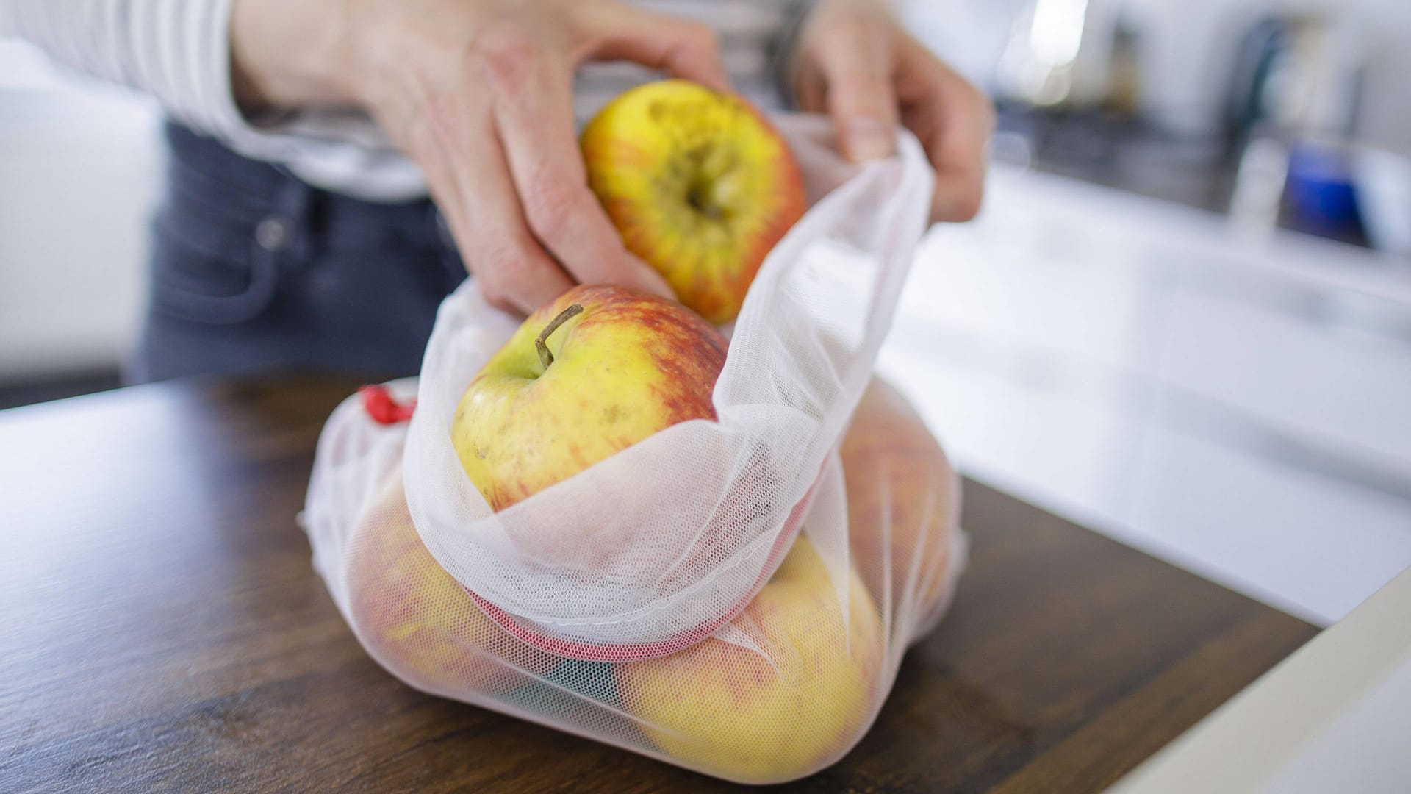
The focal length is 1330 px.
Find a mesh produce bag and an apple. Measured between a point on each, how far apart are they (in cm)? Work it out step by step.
Mesh produce bag: at (676, 520), depth ~ 38.7 cm
Apple: at (582, 387), depth ~ 40.0 cm
Offset across the image ~ 4.8 cm
Depth offset = 40.0 - 38.7 = 1.3 cm
Straight-line distance = sqrt(offset across the image**2 + depth offset**2) = sqrt(4.8**2 + 1.3**2) = 5.0 cm
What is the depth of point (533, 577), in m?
0.388
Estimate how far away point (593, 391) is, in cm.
40.0
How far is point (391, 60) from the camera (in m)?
0.534
